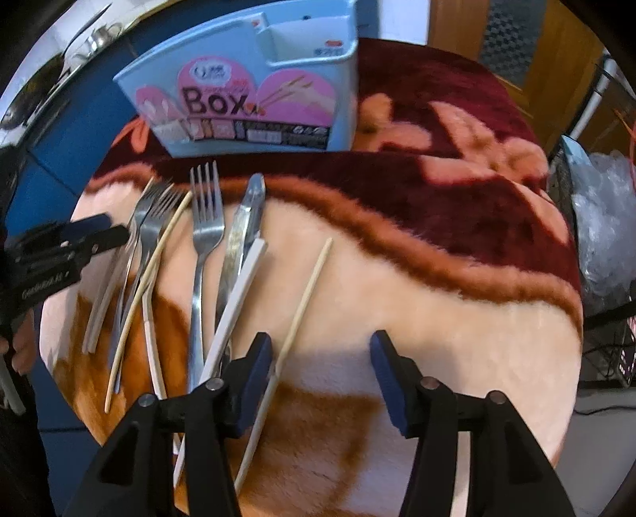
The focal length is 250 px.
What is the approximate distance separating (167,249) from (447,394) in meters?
0.187

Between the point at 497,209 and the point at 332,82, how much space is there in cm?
13.5

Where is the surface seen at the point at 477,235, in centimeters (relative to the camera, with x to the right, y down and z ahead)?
(10.0, -2.6, 12.8)

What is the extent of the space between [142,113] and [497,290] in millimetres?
303

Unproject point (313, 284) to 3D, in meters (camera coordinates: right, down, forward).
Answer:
(-0.003, 0.004, 0.130)

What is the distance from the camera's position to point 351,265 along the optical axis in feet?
0.434

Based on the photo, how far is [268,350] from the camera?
10.7 cm

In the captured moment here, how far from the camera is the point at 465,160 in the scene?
0.541ft

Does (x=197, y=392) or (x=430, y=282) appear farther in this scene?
(x=430, y=282)

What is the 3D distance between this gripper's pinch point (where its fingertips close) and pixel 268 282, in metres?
0.044

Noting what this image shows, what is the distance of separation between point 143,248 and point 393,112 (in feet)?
0.781

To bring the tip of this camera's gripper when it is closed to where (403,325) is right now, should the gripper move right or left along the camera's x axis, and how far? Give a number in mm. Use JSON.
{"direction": "right", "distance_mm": 43}

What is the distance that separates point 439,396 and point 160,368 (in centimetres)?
15.4

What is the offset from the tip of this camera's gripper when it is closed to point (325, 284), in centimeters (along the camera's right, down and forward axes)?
(0.3, -3.2, 0.2)

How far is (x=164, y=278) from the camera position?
146 millimetres

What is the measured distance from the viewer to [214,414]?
6.1 cm

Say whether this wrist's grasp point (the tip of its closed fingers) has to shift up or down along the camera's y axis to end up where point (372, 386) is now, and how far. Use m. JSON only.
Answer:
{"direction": "down", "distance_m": 0.019}

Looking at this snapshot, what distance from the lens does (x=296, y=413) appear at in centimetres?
11.1

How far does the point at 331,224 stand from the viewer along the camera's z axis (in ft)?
0.462

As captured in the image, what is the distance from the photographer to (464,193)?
137 millimetres

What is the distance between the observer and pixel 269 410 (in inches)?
4.45

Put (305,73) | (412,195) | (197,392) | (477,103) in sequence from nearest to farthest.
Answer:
1. (197,392)
2. (305,73)
3. (412,195)
4. (477,103)

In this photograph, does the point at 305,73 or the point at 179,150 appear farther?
the point at 179,150

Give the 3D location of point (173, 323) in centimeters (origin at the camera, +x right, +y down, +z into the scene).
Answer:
(-9.4, 3.1, 13.5)

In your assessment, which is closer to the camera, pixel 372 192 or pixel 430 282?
pixel 430 282

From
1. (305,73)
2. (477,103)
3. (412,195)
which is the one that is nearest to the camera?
(305,73)
